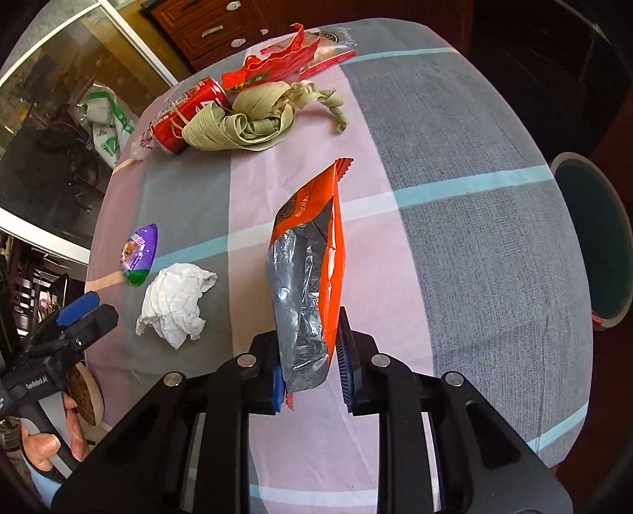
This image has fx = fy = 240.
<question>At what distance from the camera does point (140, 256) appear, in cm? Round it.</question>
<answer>It's roughly 20 cm from the lens.</answer>
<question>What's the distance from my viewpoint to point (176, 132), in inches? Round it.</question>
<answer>The camera is 8 in from point (176, 132).</answer>
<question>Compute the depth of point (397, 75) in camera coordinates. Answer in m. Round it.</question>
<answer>0.20 m.</answer>
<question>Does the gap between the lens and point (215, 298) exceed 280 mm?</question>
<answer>no</answer>
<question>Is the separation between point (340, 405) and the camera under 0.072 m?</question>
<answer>no</answer>
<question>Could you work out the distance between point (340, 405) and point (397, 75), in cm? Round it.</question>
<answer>I'd say 30 cm.</answer>
